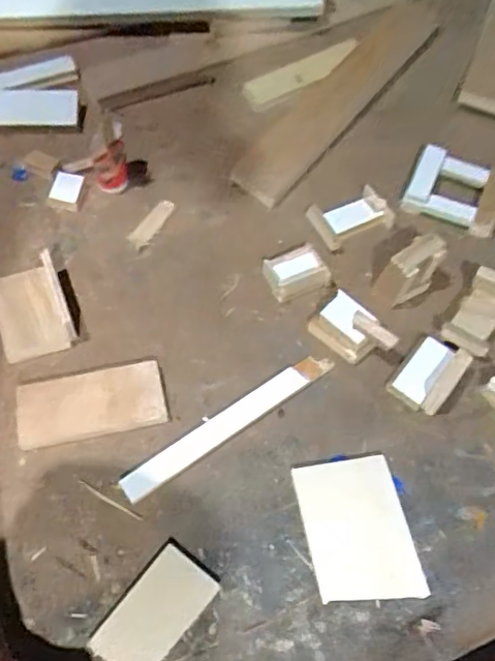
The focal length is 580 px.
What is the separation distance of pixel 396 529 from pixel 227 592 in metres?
0.173

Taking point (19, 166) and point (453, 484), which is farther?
point (19, 166)

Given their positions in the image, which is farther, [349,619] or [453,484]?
[453,484]

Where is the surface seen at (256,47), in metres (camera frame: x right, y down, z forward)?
(0.013, -0.438, 0.941)

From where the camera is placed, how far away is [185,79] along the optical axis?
883mm

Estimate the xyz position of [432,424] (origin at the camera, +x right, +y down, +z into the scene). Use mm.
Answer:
(198, 102, 626)

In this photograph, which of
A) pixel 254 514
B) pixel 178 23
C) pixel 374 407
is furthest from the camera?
pixel 178 23

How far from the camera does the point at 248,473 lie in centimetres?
59.4

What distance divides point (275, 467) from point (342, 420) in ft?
0.296

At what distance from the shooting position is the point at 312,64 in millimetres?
867

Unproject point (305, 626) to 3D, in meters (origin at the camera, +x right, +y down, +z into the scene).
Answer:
(0.053, 0.269, 0.512)

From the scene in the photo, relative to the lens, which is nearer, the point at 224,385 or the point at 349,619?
the point at 349,619

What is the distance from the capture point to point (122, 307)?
2.254ft

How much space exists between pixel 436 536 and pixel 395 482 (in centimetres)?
6.4

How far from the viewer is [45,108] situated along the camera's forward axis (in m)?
0.836

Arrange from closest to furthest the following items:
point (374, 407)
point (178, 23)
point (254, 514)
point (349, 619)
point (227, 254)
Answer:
point (349, 619)
point (254, 514)
point (374, 407)
point (227, 254)
point (178, 23)

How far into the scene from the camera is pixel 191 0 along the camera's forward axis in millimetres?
889

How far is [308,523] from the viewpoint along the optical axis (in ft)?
1.847

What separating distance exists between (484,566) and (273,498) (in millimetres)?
208

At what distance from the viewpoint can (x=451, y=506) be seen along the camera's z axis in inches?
22.78

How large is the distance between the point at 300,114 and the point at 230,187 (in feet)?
0.523

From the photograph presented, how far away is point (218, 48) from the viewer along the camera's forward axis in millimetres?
907

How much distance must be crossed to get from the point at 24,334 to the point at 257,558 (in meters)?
0.357
